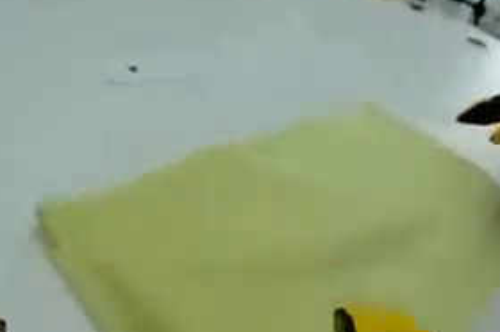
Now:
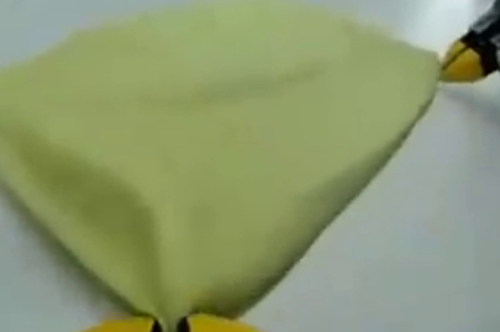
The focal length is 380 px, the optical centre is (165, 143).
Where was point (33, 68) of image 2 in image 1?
[149, 202]
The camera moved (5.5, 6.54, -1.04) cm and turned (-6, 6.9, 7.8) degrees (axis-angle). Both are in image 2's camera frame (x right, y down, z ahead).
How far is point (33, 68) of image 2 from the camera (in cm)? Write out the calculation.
Same point in image 1: (149, 202)
Lens distortion: too large to triangulate
Depth ≈ 24.2 cm
